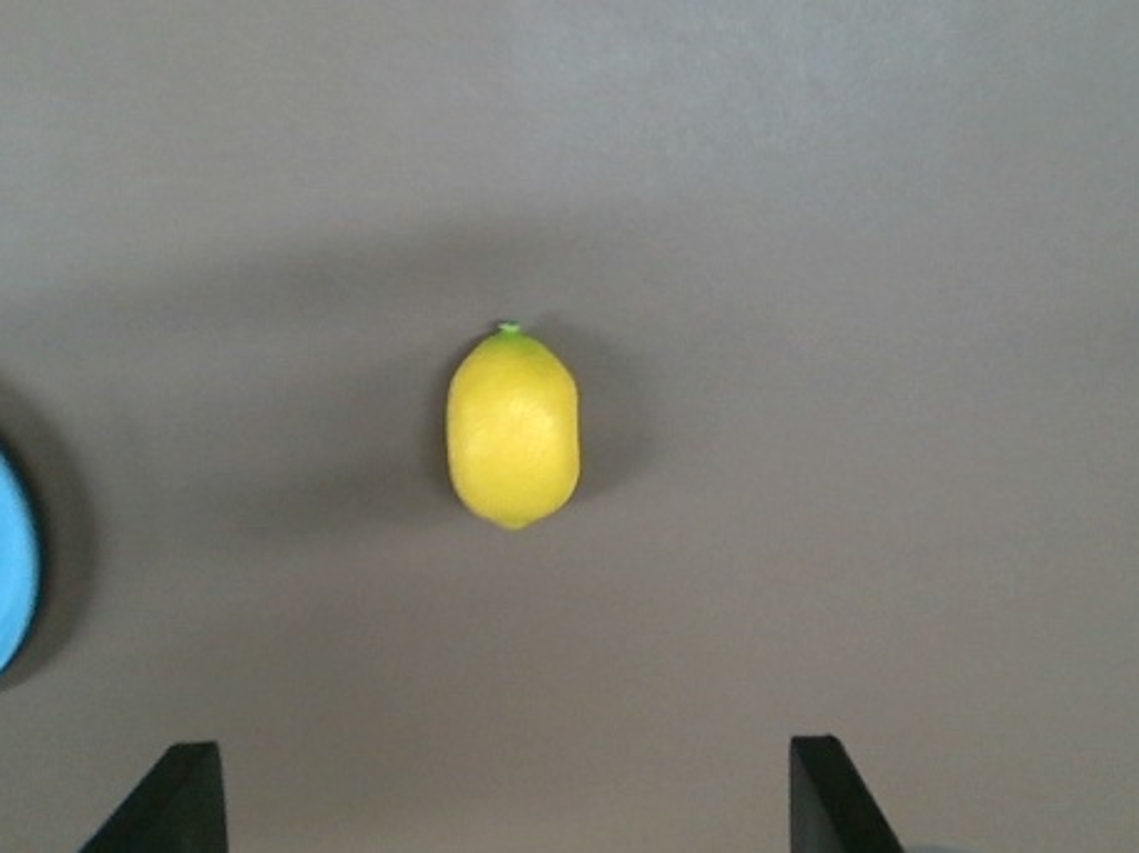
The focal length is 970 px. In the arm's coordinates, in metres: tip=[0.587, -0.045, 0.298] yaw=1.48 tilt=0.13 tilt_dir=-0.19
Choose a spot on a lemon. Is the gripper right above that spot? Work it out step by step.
Lemon: at (513, 396)
Going straight down, the gripper lands at: (549, 396)
Gap right in the image ≈ -0.015 m
Gap up in the image ≈ 0.001 m
Image right, in the arm's axes = (cos(yaw), sin(yaw)) = (cos(1.48), sin(1.48)) = (0.091, 0.996)
Image up, in the arm's axes = (-sin(yaw), cos(yaw)) = (-0.996, 0.091)
Move = gap right × image right + gap up × image up = -0.015 × (0.091, 0.996) + 0.001 × (-0.996, 0.091) = (-0.002, -0.015) m
Target = tip + move = (0.587, -0.045) + (-0.002, -0.015) = (0.585, -0.060) m
Length of the move = √((-0.002)² + (-0.015)²) = 0.015 m
Lined up (within 0.02 m)? 0.015 < 0.02, so yes
